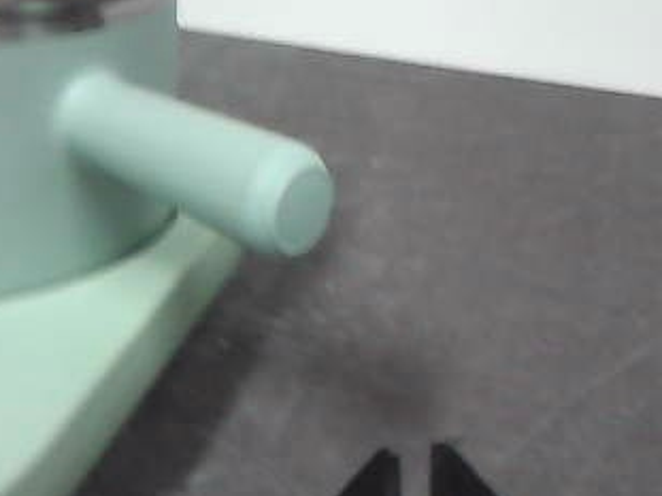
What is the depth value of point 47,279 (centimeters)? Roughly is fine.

31 cm

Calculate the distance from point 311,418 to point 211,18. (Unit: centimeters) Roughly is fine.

49 cm

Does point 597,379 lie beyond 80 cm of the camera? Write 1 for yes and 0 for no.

0

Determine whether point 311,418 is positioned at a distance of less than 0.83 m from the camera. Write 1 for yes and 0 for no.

1

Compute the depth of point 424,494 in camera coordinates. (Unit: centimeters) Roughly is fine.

32 cm

